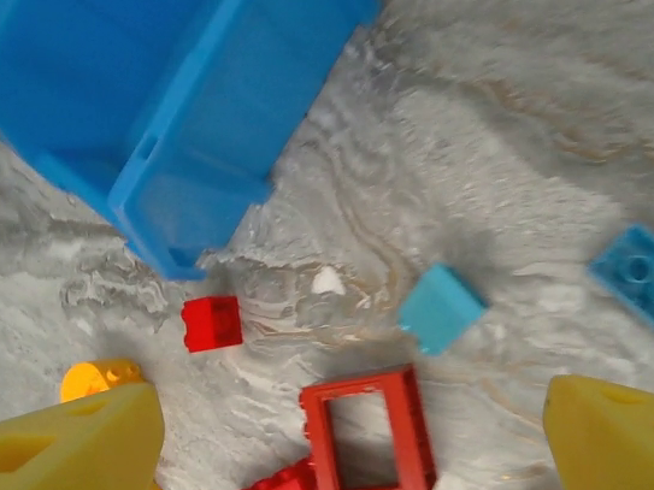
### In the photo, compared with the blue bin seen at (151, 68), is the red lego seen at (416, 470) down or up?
down

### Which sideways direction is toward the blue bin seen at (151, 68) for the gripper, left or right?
left

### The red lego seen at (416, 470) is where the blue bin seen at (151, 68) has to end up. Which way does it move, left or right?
right

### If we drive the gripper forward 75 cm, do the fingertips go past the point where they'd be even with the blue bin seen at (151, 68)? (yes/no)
yes

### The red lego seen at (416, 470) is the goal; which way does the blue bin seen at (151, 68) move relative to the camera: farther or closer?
closer

